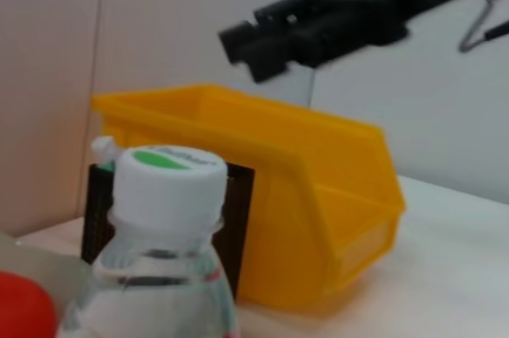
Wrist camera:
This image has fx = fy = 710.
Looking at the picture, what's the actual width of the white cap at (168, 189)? 0.031 metres
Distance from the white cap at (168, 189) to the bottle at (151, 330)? 0.043 metres
